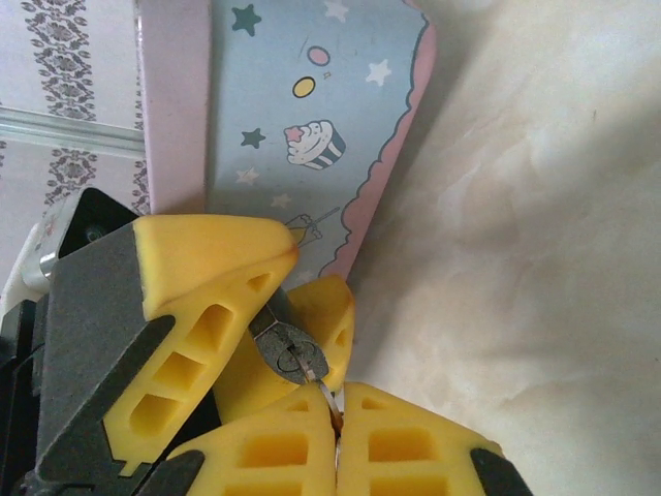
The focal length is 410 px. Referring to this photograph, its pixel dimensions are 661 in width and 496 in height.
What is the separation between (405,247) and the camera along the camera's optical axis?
154 millimetres

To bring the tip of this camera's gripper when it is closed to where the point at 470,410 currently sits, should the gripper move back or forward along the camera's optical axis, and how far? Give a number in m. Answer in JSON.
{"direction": "forward", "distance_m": 0.026}

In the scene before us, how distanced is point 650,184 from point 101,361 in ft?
0.384

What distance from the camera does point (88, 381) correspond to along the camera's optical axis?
8.1 cm

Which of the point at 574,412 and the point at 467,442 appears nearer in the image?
the point at 467,442

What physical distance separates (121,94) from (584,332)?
750mm

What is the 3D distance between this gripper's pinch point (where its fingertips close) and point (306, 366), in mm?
18

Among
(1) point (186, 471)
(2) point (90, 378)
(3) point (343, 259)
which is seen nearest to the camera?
(1) point (186, 471)

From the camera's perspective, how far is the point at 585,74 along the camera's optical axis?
94 millimetres

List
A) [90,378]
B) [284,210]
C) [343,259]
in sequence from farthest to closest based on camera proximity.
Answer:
[343,259] → [284,210] → [90,378]

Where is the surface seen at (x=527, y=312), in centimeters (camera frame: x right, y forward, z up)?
(5.1, 10.4, -1.6)

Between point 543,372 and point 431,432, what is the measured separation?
0.046 m

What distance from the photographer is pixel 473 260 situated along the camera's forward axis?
0.122 m

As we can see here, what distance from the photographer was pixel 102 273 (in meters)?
0.099

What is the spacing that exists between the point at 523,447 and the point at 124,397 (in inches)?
3.79

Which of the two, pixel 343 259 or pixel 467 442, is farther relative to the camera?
pixel 343 259

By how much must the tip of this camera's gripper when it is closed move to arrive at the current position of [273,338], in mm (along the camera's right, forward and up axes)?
(-15, 10, 13)

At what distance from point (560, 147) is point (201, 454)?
0.102m

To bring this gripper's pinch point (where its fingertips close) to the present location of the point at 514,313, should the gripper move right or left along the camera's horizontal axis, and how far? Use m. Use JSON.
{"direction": "right", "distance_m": 0.048}

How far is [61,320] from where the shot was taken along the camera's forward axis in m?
0.098

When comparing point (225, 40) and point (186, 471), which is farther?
point (225, 40)

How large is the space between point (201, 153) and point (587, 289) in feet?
0.333

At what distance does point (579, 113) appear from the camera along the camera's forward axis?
0.095 m

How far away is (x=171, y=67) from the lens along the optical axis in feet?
0.313

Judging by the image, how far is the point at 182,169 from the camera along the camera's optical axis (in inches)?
4.40

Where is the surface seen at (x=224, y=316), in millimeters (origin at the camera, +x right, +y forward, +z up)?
(-25, 95, -15)

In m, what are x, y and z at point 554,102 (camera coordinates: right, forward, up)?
(0.056, 0.101, 0.037)
